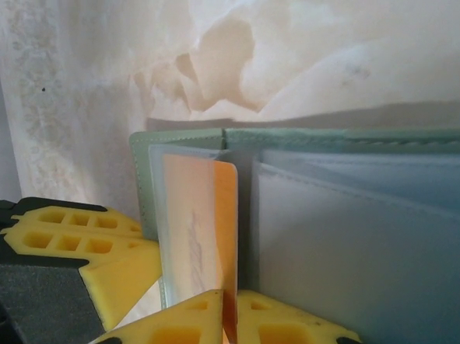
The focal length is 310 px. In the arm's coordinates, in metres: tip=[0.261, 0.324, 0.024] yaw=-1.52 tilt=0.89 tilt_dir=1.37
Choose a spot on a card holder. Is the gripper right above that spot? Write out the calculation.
Card holder: at (381, 263)
Spot straight below the gripper: (250, 294)
Gap right in the image ≈ 0.038 m
Gap up in the image ≈ 0.027 m
Image right, in the arm's axes = (cos(yaw), sin(yaw)) = (cos(-1.52), sin(-1.52)) = (0.051, -0.999)
Image up, in the arm's axes = (-sin(yaw), cos(yaw)) = (0.999, 0.051)
Move = gap right × image right + gap up × image up = 0.038 × (0.051, -0.999) + 0.027 × (0.999, 0.051) = (0.029, -0.037) m
Target = tip + move = (0.261, 0.324) + (0.029, -0.037) = (0.290, 0.287) m
Distance to move = √(0.029² + (-0.037)²) = 0.047 m
Lined up (within 0.02 m)? 0.047 ≥ 0.02, so no
